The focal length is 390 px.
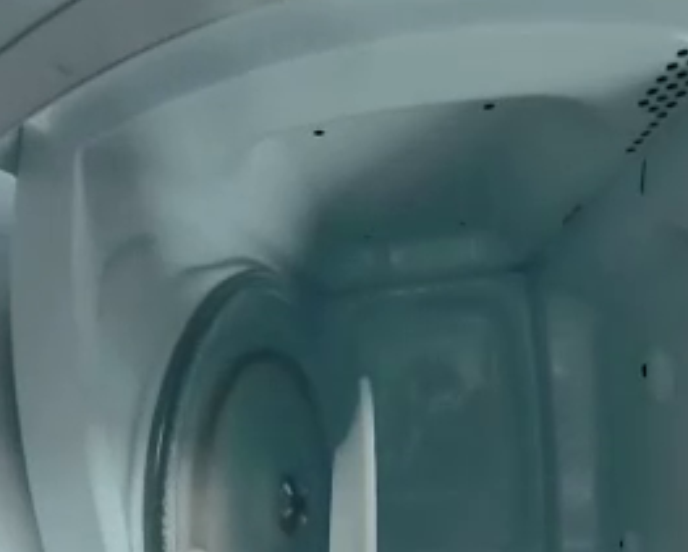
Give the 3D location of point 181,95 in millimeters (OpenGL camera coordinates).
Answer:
(-39, 46, -97)

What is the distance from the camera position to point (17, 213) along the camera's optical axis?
94 mm

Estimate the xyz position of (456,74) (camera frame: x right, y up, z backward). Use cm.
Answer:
(2.7, 5.1, -9.7)

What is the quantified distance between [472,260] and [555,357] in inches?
3.84

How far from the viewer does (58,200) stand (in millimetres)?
97

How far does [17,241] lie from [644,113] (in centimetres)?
17.9

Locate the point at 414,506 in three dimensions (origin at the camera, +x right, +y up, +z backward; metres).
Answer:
(0.057, -0.183, -0.276)

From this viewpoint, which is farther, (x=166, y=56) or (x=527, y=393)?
(x=527, y=393)

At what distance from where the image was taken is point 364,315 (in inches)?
12.33

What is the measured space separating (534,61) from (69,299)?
12.8 cm

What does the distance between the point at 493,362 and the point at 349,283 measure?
0.129 metres

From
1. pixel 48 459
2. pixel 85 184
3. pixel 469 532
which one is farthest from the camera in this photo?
pixel 469 532

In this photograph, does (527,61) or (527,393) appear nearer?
(527,61)

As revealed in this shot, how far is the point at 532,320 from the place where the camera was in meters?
0.297

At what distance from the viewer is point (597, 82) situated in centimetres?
9.5

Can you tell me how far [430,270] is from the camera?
0.297 meters

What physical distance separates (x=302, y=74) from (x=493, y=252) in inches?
8.71

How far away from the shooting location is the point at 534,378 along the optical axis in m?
0.289

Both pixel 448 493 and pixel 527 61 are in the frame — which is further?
pixel 448 493

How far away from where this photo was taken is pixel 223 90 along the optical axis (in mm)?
98

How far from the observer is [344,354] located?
0.304 meters

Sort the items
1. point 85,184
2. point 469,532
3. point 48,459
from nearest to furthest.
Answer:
point 48,459
point 85,184
point 469,532

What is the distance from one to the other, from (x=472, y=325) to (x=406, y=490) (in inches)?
5.70
